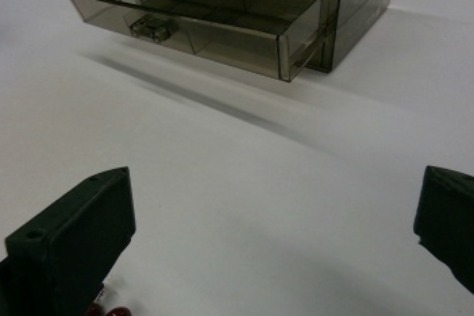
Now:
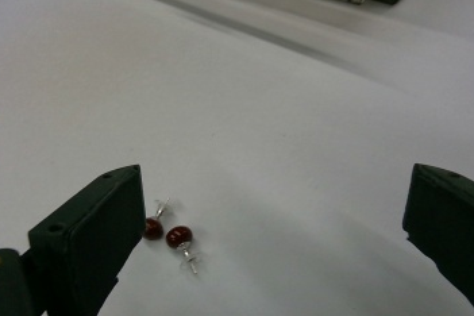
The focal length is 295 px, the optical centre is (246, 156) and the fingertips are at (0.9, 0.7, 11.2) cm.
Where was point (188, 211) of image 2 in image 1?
[131, 287]
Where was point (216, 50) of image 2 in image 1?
[168, 119]
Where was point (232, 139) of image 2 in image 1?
[178, 209]
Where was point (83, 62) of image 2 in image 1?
[39, 133]
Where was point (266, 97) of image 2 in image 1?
[212, 166]
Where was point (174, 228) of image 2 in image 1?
[113, 310]
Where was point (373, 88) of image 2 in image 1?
[309, 153]
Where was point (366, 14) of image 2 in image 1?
[304, 81]
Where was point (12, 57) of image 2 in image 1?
out of view
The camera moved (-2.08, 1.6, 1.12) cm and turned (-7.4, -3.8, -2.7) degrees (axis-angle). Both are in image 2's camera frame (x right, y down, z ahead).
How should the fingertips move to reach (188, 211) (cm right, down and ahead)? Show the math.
Match in image 1: (131, 287)
Lens distortion: small
With the camera's turn undone = (131, 287) rotated by (7.4, 3.8, 2.7) degrees = (153, 237)
Disparity in x = 153 − 188 = -35 px
Pixels from centre = 153 − 246 = -93 px
Depth = (focal length × move right − pixels from centre × move ahead) ÷ disparity = (295 × (-2.08) − (-93) × 1.12) ÷ (-35) = (-613.6 − (-104.16)) ÷ (-35) = -509.44 ÷ (-35) = 14.6 cm
Right of the camera = (x − centre x) × depth ÷ focal length = (188 − 246) × 14.6 ÷ 295 = -2.9 cm
Down from the camera = (y − centre y) × depth ÷ focal length = (211 − 156) × 14.6 ÷ 295 = 2.7 cm
Offset = (right, down, depth) − fingertips = (-2.9, 2.7, 14.6) − (0.9, 0.7, 11.2) = (-3.8, 2.0, 3.4) cm
Would closing now pinch that exact spot? no
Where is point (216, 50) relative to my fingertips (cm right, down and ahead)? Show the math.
Match in image 1: (168, 119)
Lens distortion: small
With the camera's turn undone = (168, 119) rotated by (7.4, 3.8, 2.7) degrees = (190, 77)
Disparity in y = 77 − 50 = 27 px
Pixels from centre = 77 − 156 = -79 px
Depth = (focal length × move down − pixels from centre × move ahead) ÷ disparity = (295 × 1.6 − (-79) × 1.12) ÷ 27 = (472 − (-88.48)) ÷ 27 = 560.48 ÷ 27 = 20.8 cm
Right of the camera = (x − centre x) × depth ÷ focal length = (216 − 246) × 20.8 ÷ 295 = -2.1 cm
Down from the camera = (y − centre y) × depth ÷ focal length = (50 − 156) × 20.8 ÷ 295 = -7.5 cm
Offset = (right, down, depth) − fingertips = (-2.1, -7.5, 20.8) − (0.9, 0.7, 11.2) = (-3.0, -8.2, 9.6) cm
Would closing now pinch that exact spot? no
